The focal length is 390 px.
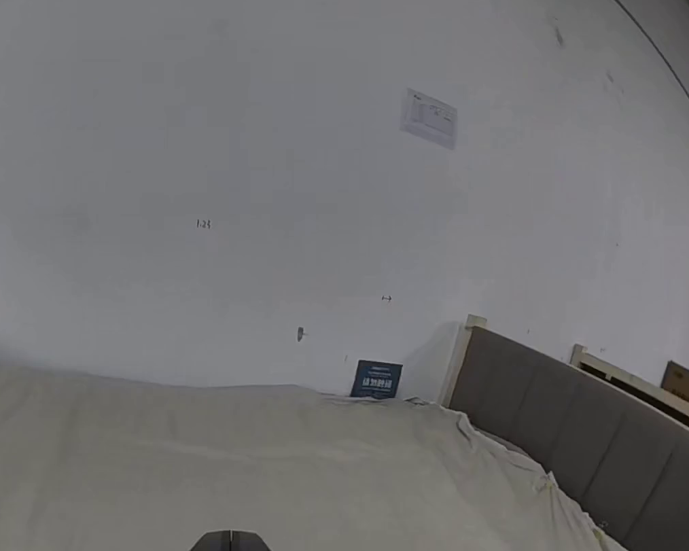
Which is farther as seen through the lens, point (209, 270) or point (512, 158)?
point (512, 158)

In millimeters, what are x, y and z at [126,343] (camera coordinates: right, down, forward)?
(-622, 179, 966)

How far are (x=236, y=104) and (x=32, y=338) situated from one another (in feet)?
3.006

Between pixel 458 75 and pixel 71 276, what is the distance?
1.467 meters

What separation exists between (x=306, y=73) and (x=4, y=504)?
1287 millimetres

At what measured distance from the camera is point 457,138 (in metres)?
1.339

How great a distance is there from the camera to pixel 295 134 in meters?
1.116

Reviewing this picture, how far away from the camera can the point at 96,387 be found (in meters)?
0.804

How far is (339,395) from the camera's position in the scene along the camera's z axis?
1.259 metres

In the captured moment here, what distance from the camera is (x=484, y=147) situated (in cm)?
138.9

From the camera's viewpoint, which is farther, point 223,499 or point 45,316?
point 45,316

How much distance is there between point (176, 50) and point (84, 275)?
0.718 meters

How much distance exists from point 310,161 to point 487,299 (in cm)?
83.4

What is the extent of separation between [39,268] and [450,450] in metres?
1.242

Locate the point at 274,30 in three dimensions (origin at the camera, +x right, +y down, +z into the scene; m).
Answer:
(-0.153, -0.769, 1.059)

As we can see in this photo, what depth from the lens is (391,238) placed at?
4.178 ft

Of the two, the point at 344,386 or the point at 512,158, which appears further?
the point at 512,158

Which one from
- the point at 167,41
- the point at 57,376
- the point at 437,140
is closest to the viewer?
the point at 57,376

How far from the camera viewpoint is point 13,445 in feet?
1.486

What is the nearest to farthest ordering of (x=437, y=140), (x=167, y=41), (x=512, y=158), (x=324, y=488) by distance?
(x=324, y=488) < (x=167, y=41) < (x=437, y=140) < (x=512, y=158)

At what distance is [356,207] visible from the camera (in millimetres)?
1213

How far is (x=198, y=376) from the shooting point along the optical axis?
1.061m

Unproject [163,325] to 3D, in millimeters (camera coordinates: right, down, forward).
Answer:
(-514, 131, 1009)
